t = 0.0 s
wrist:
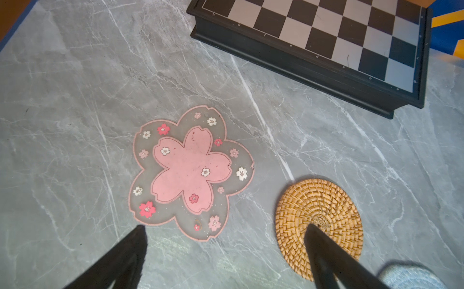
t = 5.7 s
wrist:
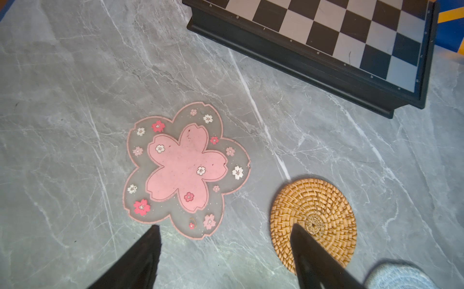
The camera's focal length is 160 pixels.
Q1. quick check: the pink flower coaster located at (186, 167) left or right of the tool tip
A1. Left.

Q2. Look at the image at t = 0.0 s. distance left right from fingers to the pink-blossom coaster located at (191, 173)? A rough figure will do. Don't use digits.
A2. Left four centimetres.

